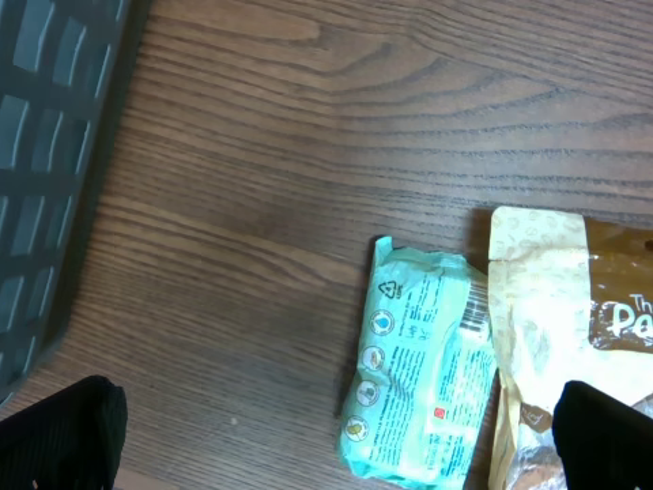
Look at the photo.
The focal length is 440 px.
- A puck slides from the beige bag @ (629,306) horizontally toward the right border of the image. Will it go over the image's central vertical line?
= no
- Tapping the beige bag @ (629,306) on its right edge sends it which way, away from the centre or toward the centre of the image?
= toward the centre
